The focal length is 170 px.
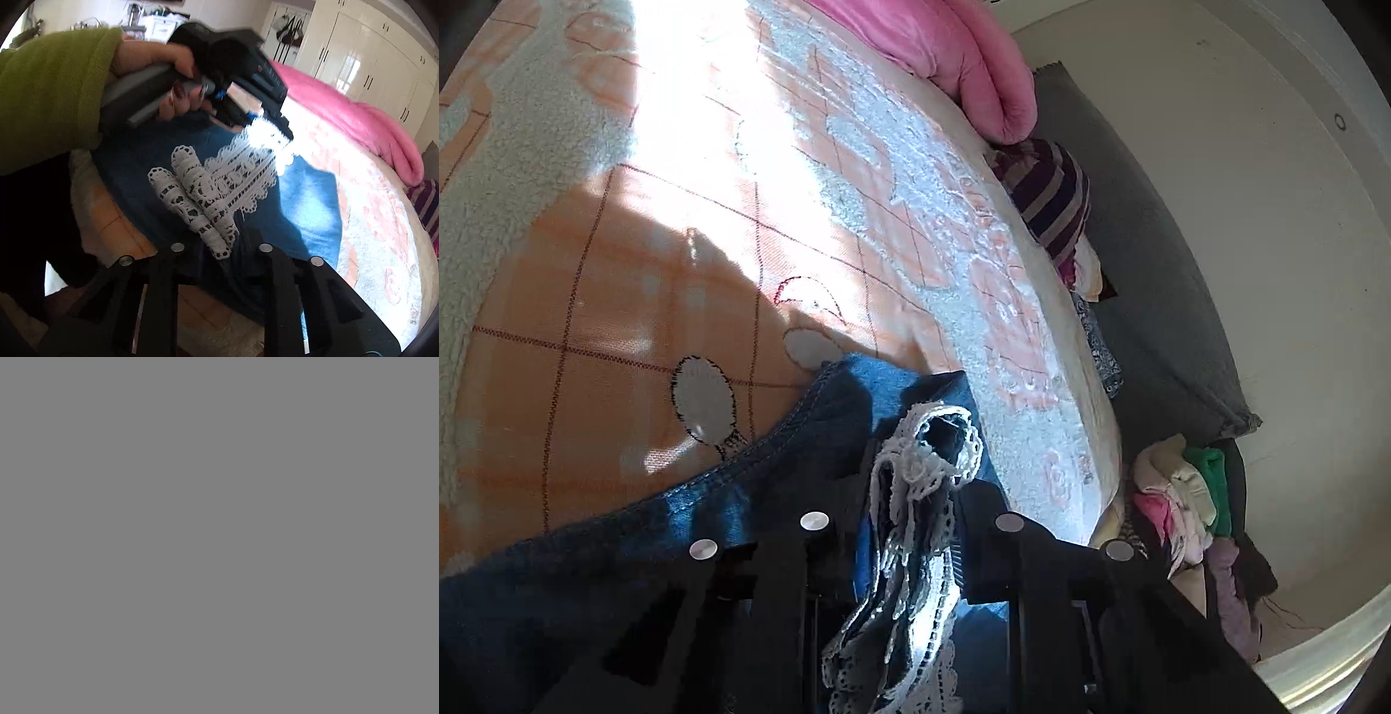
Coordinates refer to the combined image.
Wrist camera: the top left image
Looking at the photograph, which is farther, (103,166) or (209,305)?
(103,166)

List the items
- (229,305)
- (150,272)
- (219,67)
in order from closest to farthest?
(150,272), (229,305), (219,67)

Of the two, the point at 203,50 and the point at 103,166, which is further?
the point at 103,166

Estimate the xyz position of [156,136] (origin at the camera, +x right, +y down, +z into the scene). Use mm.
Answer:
(-70, -43, 177)

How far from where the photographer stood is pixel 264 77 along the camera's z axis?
5.50 inches

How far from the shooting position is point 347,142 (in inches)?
21.38

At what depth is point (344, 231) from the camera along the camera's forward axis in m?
0.182

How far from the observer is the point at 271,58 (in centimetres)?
271.0

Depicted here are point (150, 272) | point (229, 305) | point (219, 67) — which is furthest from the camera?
point (219, 67)

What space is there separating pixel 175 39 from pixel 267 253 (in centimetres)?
17.0

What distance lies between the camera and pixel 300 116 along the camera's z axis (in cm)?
52.3

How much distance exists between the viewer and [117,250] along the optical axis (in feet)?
0.336

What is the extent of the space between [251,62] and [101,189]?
0.179m

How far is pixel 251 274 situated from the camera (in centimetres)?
6.5

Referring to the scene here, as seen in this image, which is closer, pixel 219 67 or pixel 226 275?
pixel 226 275

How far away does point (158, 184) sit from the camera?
0.299 feet

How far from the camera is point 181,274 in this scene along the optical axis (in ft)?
0.207

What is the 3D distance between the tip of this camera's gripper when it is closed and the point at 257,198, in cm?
4.4

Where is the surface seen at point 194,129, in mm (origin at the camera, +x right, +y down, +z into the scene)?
(-30, -56, 201)

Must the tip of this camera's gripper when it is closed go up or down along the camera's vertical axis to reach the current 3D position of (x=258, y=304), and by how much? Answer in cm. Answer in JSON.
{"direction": "down", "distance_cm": 5.3}

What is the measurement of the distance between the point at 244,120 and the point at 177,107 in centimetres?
10.2

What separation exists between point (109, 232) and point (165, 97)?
0.117 m

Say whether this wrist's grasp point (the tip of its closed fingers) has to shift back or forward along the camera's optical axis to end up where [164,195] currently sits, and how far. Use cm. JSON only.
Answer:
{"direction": "back", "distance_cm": 4.0}

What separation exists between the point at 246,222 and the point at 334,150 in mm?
420

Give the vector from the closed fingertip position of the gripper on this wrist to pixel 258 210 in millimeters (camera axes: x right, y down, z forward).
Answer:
(34, -4, 17)

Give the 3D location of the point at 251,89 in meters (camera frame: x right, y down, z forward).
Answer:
(0.032, -0.087, 0.156)

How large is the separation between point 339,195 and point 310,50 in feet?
9.078
